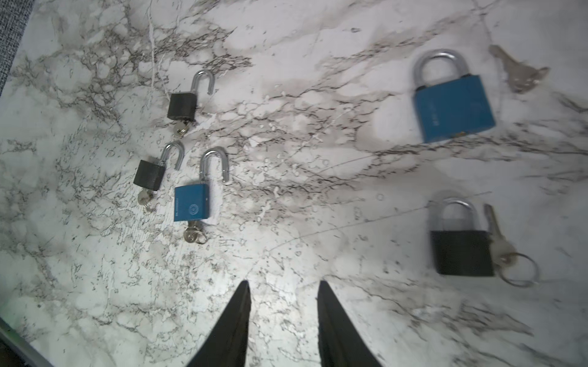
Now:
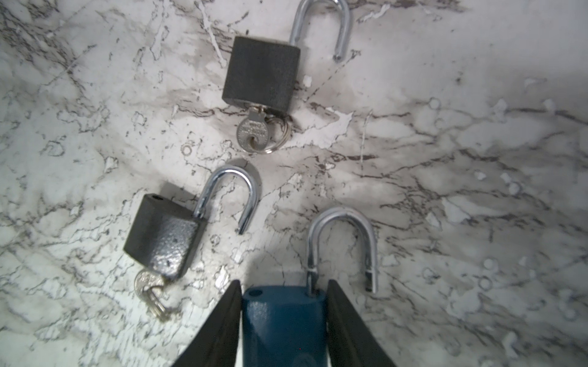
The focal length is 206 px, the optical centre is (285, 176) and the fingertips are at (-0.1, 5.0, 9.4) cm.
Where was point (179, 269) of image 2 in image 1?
[152, 186]
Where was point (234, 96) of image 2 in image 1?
[170, 115]
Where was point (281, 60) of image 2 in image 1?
[186, 98]
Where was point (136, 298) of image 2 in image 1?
[139, 207]
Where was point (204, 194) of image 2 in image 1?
[163, 157]
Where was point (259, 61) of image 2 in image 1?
[178, 101]
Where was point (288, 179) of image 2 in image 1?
[194, 144]
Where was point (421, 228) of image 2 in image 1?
[242, 152]
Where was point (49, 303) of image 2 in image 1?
[106, 219]
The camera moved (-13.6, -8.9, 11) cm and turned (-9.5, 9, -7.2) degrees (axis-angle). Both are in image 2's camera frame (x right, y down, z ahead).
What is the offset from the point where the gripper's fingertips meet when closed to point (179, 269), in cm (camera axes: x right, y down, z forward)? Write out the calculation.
Same point in image 1: (152, 186)
Lens distortion: small
Without the rotation = (152, 186) rotated by (9.5, -9, 7.2) degrees = (100, 129)
Disparity in y = 129 − 269 = -140 px
Pixels from centre = 129 − 176 = -47 px
Depth = (focal length × move down − pixels from centre × move ahead) ÷ disparity = (206 × (-8.9) − (-47) × 11) ÷ (-140) = (-1833.4 − (-517)) ÷ (-140) = -1316.4 ÷ (-140) = 9.4 cm
Right of the camera ≈ -4.8 cm
Down from the camera ≈ 4.0 cm
Offset = (right, down, depth) − fingertips = (-4.8, 4.0, 9.4) − (-0.1, 5.0, 9.4) = (-4.7, -1.0, 0.0) cm
Between the fingers? maybe
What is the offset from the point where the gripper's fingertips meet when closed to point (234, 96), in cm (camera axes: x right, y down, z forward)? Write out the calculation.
Same point in image 1: (170, 115)
Lens distortion: small
Without the rotation = (170, 115) rotated by (9.5, -9, 7.2) degrees = (124, 46)
Disparity in x = 124 − 234 = -110 px
Pixels from centre = 124 − 285 = -161 px
Depth = (focal length × move right − pixels from centre × move ahead) ÷ disparity = (206 × (-13.6) − (-161) × 11) ÷ (-110) = (-2801.6 − (-1771)) ÷ (-110) = -1030.6 ÷ (-110) = 9.4 cm
Right of the camera ≈ -2.3 cm
Down from the camera ≈ -3.4 cm
Offset = (right, down, depth) − fingertips = (-2.3, -3.4, 9.4) − (-0.1, 5.0, 9.4) = (-2.2, -8.4, 0.0) cm
Between the fingers? no
